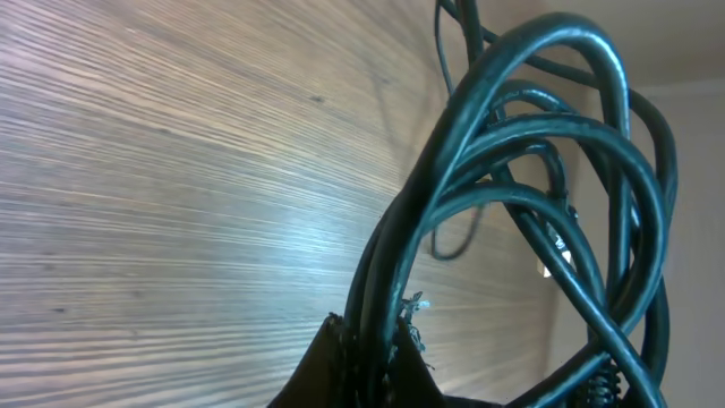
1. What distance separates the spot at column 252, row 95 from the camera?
about 26.4 cm
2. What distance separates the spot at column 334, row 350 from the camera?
about 7.5 cm
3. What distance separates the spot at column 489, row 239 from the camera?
about 55.8 cm
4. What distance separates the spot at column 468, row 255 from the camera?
about 51.6 cm
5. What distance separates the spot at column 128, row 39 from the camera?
about 20.7 cm
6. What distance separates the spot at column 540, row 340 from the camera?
about 78.4 cm
